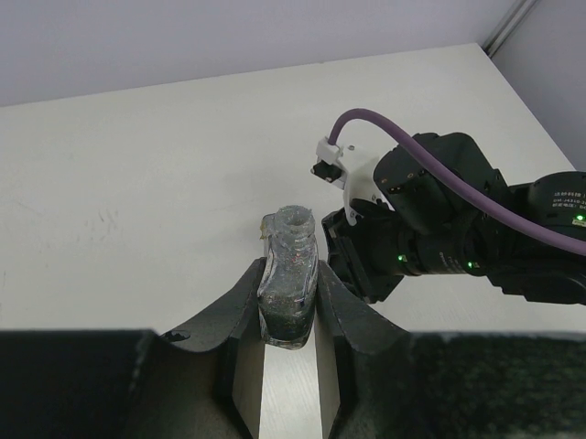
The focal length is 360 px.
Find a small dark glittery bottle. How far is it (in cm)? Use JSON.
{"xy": [291, 240], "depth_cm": 12.1}
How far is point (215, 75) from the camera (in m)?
0.63
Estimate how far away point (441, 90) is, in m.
0.72
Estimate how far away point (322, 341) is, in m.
0.10
